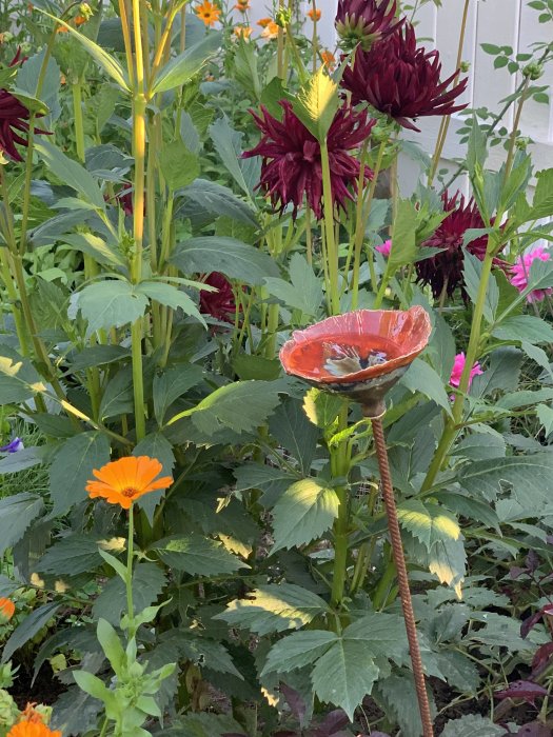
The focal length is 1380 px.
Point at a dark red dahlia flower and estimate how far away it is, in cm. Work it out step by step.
Position in the image: (304, 157)
Edge pixels: (244, 157), (369, 134)
Size in pixels = √((369 - 244)² + (157 - 134)²) = 127 px
Actual size ≈ 13.8 cm
Distance from the camera = focal length × actual size / size in pixels = 1380 × 13.8 / 127 = 150.0 cm
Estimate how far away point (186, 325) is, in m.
1.72
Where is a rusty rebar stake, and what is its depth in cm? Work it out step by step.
Position in the image: (402, 575)
Edge pixels: (374, 417), (428, 736)
Size in pixels = √((428 - 374)² + (736 - 417)²) = 324 px
Actual size ≈ 30.8 cm
Distance from the camera = focal length × actual size / size in pixels = 1380 × 30.8 / 324 = 131.2 cm
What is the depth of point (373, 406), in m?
1.28
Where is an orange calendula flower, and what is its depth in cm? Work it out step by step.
Position in the image: (127, 480)
Edge pixels: (86, 490), (170, 476)
Size in pixels = √((170 - 86)² + (490 - 476)²) = 85 px
Actual size ≈ 8.0 cm
Distance from the camera = focal length × actual size / size in pixels = 1380 × 8.0 / 85 = 129.9 cm
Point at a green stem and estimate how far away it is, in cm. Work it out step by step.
Position in the image: (329, 230)
Edge pixels: (324, 139), (337, 314)
Size in pixels = √((337 - 324)² + (314 - 139)²) = 175 px
Actual size ≈ 19.3 cm
Distance from the camera = focal length × actual size / size in pixels = 1380 × 19.3 / 175 = 152.2 cm
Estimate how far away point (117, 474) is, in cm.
131.0
